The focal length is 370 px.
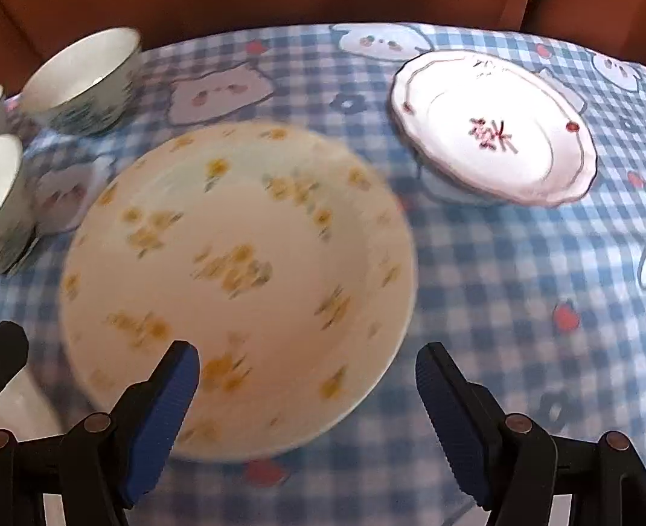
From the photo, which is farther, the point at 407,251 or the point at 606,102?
the point at 606,102

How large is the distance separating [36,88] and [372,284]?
1.123 feet

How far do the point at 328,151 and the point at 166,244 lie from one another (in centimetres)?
11.8

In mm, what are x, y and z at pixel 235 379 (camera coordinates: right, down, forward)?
(-44, 60, 180)

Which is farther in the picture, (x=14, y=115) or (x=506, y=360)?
(x=14, y=115)

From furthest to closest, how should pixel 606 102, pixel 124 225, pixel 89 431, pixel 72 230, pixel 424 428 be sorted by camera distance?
pixel 606 102, pixel 72 230, pixel 124 225, pixel 424 428, pixel 89 431

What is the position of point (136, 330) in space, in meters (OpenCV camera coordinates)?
(-0.106, 0.039, 0.190)

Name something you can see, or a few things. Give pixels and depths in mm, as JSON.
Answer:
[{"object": "table", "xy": [581, 261], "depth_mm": 225}, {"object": "yellow-flowered plate", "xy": [237, 273], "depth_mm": 217}]

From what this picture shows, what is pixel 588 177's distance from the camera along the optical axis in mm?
220

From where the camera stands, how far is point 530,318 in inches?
8.20

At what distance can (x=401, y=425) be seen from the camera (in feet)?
0.60

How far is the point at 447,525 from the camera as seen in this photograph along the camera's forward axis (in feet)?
0.51

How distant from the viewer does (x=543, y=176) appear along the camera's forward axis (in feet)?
0.82

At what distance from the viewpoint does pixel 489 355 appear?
19.9cm

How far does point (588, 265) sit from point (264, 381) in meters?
0.24

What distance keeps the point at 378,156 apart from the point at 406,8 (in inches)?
8.67

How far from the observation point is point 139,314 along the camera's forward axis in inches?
7.81

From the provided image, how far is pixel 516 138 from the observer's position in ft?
0.88
